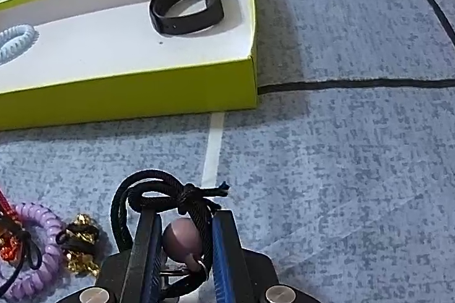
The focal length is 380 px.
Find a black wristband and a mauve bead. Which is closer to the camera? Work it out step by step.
Black wristband: at (169, 26), depth ~ 25.4 cm
Mauve bead: at (179, 241), depth ~ 11.2 cm
Depths: 11.2 < 25.4
Closer to the camera: mauve bead
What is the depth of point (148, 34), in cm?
27.0
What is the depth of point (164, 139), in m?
0.199
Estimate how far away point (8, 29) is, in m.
0.332
